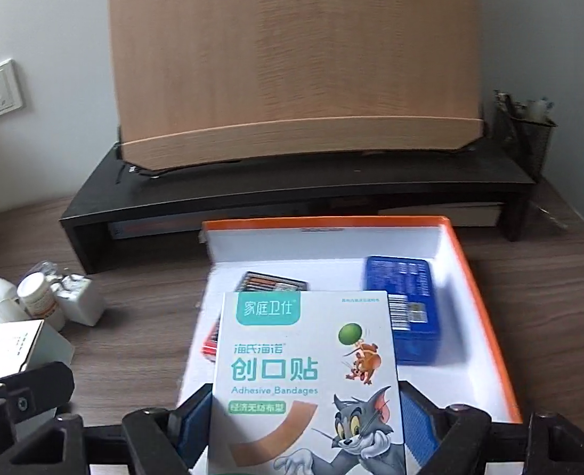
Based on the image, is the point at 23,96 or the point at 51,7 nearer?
the point at 51,7

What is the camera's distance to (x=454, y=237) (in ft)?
1.073

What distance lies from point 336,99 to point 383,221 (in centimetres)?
13.5

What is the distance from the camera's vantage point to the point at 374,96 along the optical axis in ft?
1.264

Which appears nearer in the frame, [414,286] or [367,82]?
[414,286]

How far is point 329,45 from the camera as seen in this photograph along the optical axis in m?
0.366

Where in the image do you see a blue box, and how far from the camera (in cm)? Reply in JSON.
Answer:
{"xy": [408, 311], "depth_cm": 28.2}

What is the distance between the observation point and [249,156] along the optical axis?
0.393 metres

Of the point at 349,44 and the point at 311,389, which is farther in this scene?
the point at 349,44

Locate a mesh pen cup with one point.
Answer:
(525, 135)

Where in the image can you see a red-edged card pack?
[272, 284]

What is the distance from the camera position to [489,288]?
0.342m

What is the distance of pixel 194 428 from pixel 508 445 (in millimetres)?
84

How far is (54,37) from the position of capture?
43.6 cm

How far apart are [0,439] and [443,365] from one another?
0.933 feet

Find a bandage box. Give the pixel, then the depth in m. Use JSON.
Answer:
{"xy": [307, 391], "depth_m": 0.120}

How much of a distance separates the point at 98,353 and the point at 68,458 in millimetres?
288

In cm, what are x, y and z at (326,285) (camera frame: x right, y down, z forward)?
(3.1, 4.3, 35.6)

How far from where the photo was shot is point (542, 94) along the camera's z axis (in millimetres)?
506

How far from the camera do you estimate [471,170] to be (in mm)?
374

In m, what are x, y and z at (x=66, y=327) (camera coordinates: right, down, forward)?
(-0.224, 0.081, 0.341)
